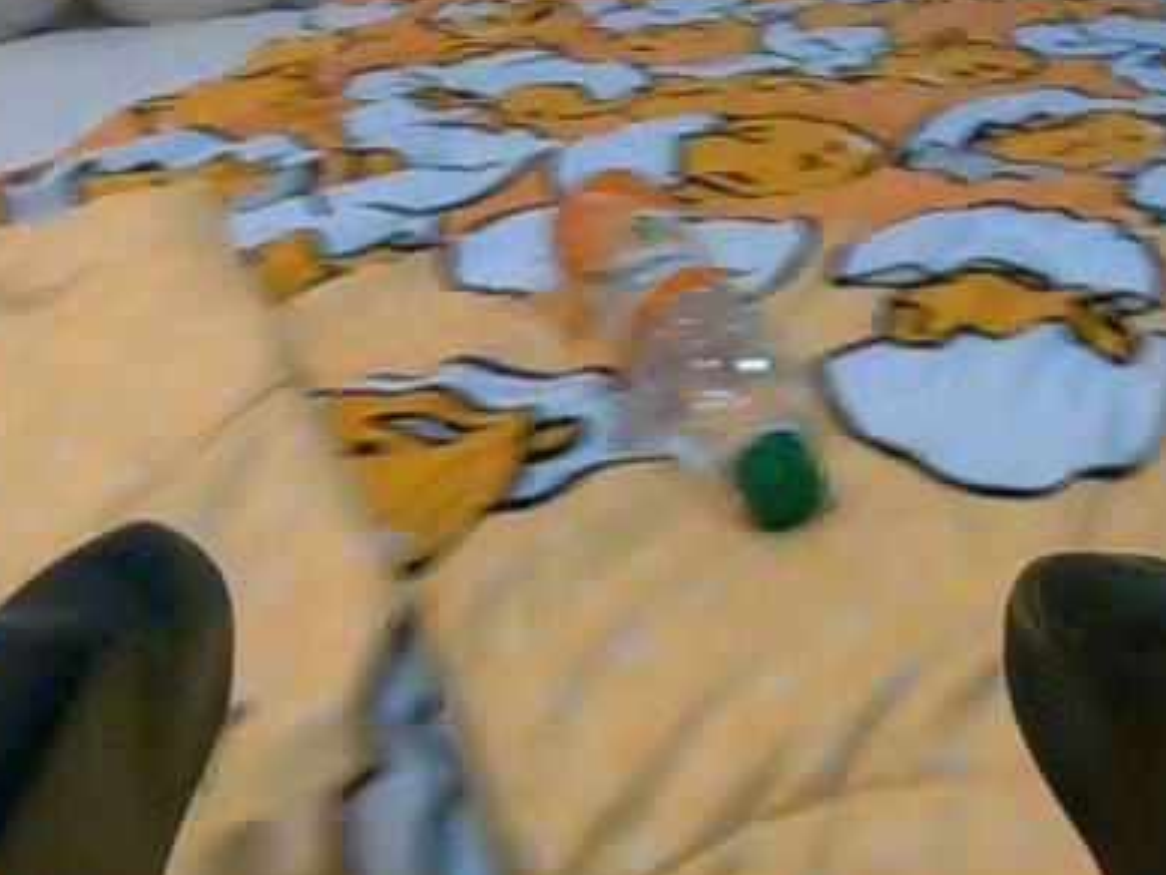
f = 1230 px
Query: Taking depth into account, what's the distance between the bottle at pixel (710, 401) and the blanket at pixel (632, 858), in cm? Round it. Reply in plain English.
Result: The bottle at pixel (710, 401) and the blanket at pixel (632, 858) sit about 19 centimeters from each other.
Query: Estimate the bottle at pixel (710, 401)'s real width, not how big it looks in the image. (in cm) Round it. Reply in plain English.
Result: The physical width of the bottle at pixel (710, 401) comes out to 5 centimeters.
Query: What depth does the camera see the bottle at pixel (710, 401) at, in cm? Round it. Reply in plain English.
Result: Relative to the camera, the bottle at pixel (710, 401) sits at a depth of 42 centimeters.
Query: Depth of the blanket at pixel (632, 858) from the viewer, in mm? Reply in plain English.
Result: The estimated depth of the blanket at pixel (632, 858) from the camera is 281 millimeters.
